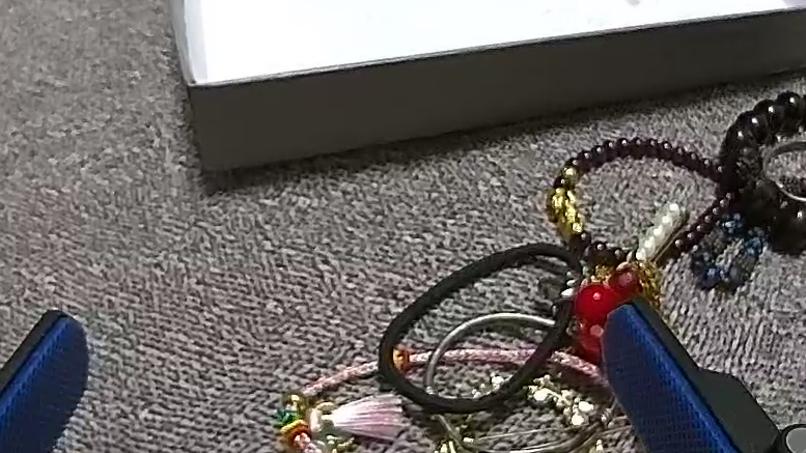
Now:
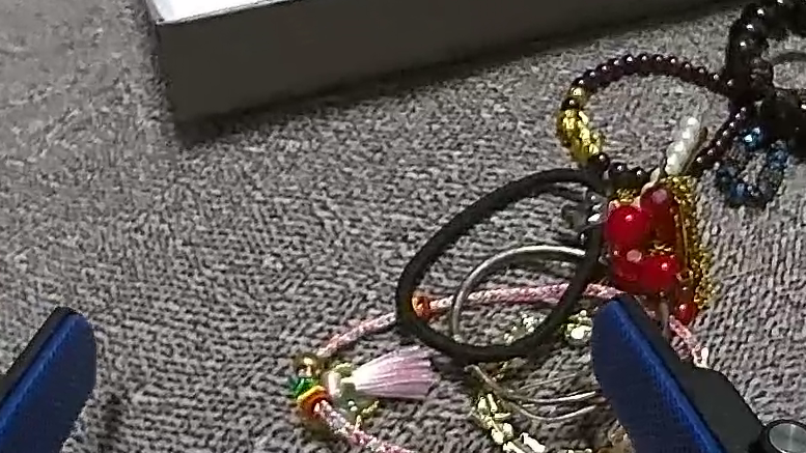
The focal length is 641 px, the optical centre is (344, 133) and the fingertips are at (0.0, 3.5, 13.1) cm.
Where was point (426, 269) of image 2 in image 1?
[410, 325]
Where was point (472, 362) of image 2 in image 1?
[439, 412]
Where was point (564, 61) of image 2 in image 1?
[562, 140]
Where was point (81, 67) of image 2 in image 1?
[117, 107]
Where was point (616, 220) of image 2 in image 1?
[585, 297]
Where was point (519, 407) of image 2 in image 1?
out of view
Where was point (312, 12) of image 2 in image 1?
[334, 84]
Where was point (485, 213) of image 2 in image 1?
[470, 279]
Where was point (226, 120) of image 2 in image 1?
[246, 173]
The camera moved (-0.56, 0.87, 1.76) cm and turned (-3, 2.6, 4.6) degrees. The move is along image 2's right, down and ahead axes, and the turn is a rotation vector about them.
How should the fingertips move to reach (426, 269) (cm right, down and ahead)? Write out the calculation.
Same point in image 1: (410, 325)
Lens distortion: small
Without the rotation = (410, 325) rotated by (3, -2.6, -4.6) degrees = (394, 284)
Shift in x = 394 − 426 = -32 px
Pixels from centre = 394 − 344 = 50 px
Depth = (focal length × move right − pixels from centre × move ahead) ÷ shift = (641 × (-0.56) − 50 × 1.76) ÷ (-32) = (-358.96 − 88) ÷ (-32) = -446.96 ÷ (-32) = 14.0 cm
Right of the camera = (x − centre x) × depth ÷ focal length = (426 − 344) × 14.0 ÷ 641 = 1.8 cm
Down from the camera = (y − centre y) × depth ÷ focal length = (269 − 133) × 14.0 ÷ 641 = 3.0 cm
From the fingertips = (right, down, depth) − fingertips = (1.8, 3.0, 14.0) − (0.0, 3.5, 13.1) = (1.8, -0.5, 0.9) cm
Between the fingers? maybe
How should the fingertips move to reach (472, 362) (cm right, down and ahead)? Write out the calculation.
Same point in image 1: (439, 412)
Lens distortion: significant, but it mostly cancels in the depth
Without the rotation = (439, 412) rotated by (3, -2.6, -4.6) degrees = (428, 364)
Shift in x = 428 − 472 = -44 px
Pixels from centre = 428 − 344 = 84 px
Depth = (focal length × move right − pixels from centre × move ahead) ÷ shift = (641 × (-0.56) − 84 × 1.76) ÷ (-44) = (-358.96 − 147.84) ÷ (-44) = -506.8 ÷ (-44) = 11.5 cm
Right of the camera ≈ 2.4 cm
Down from the camera ≈ 4.4 cm
From the fingertips = (right, down, depth) − fingertips = (2.4, 4.4, 11.5) − (0.0, 3.5, 13.1) = (2.4, 0.9, -1.6) cm
Between the fingers? maybe
